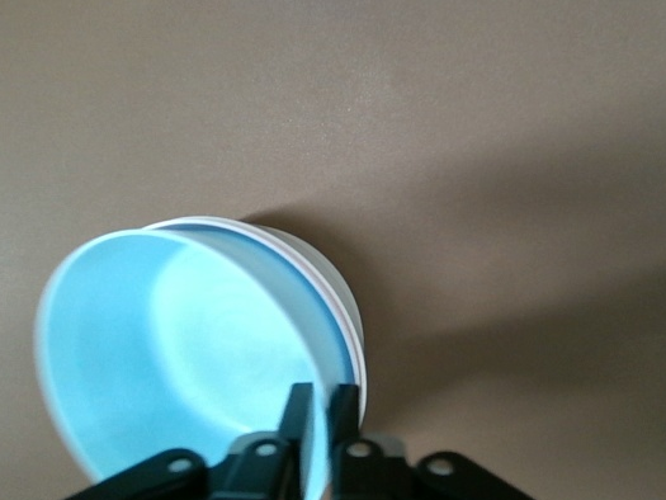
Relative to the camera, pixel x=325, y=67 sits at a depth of 21 cm.
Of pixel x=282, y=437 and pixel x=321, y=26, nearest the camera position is pixel x=282, y=437.
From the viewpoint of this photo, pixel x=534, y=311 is 20 cm away.
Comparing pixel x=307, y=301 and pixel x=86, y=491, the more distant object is pixel x=307, y=301.
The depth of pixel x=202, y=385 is 22 cm.
